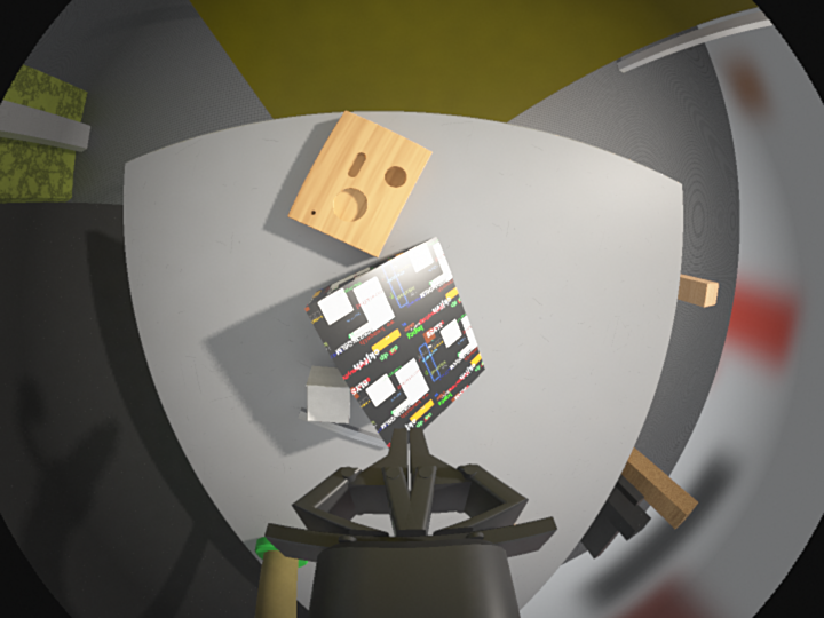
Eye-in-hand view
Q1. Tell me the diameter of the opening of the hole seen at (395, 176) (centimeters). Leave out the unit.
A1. 2

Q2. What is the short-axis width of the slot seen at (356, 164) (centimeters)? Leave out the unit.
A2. 1

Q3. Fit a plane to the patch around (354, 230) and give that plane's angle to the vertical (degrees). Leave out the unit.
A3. 90

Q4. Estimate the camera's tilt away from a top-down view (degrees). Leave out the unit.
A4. 18

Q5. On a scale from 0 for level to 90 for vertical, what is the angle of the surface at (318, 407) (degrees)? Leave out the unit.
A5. 0

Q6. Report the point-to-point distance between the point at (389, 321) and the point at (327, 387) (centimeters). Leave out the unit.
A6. 8

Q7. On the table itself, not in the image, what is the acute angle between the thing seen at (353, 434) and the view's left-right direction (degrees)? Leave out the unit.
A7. 29

